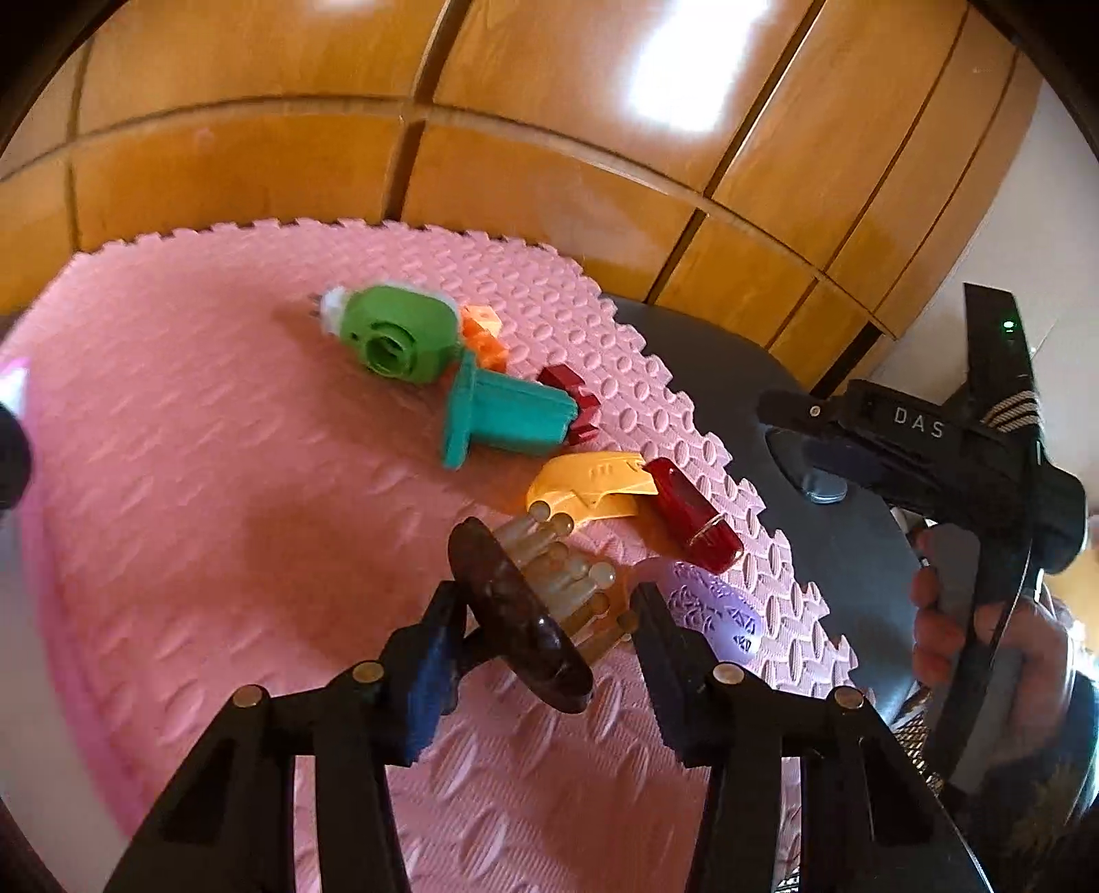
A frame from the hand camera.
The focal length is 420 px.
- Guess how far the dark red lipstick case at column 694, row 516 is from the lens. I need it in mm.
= 210
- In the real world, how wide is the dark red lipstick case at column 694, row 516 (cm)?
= 2.8
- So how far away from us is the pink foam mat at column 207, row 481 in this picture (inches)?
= 5.5
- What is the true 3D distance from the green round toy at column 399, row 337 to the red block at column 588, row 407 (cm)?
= 10.2
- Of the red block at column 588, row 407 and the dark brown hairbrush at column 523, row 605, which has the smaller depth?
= dark brown hairbrush
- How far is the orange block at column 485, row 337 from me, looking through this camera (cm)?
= 23.5
